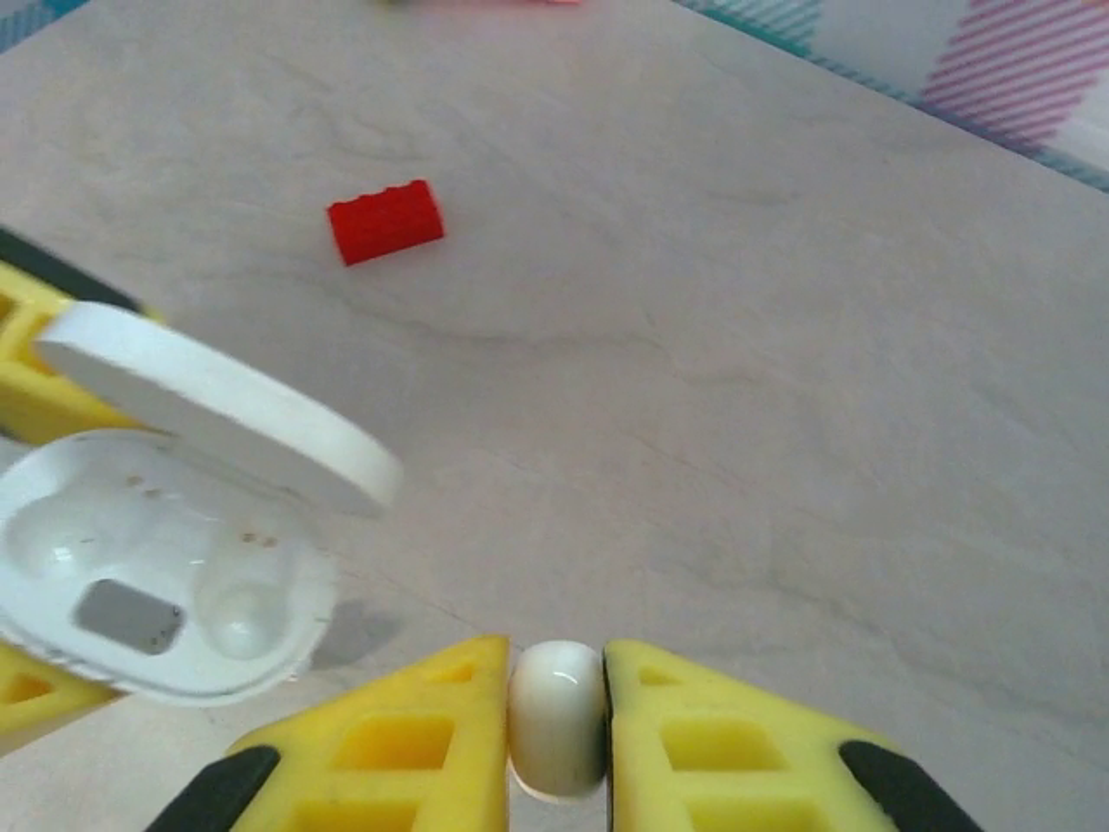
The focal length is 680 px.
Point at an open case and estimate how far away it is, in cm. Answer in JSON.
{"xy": [156, 588], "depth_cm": 11.5}
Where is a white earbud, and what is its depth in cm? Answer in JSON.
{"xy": [560, 715], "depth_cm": 8.3}
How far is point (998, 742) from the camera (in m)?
0.292
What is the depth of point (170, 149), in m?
0.455
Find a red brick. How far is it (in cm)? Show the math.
Location: (387, 221)
Edge pixels: (332, 237), (437, 205)
Span in pixels = sqrt((437 - 332)^2 + (237 - 205)^2) = 110 px
True span: about 6.4 cm
Distance = focal length * true span / span in pixels = 680 * 6.4 / 110 = 39.6 cm
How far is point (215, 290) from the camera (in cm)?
40.3
